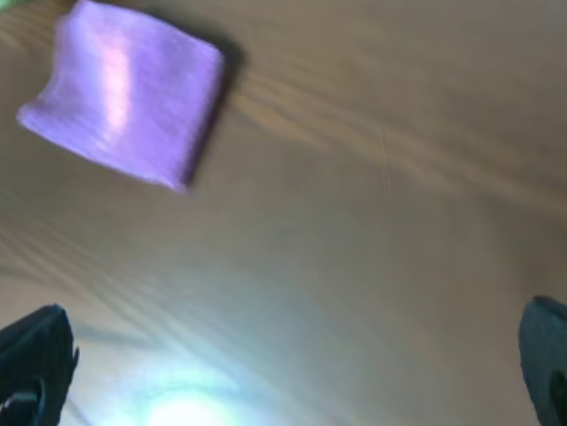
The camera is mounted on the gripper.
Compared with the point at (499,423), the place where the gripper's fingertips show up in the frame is higher.
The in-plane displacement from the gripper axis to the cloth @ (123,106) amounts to 124 millimeters to the left and 31 millimeters down.
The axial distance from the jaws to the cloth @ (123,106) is 264 millimeters.
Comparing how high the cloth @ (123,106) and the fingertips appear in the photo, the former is higher.
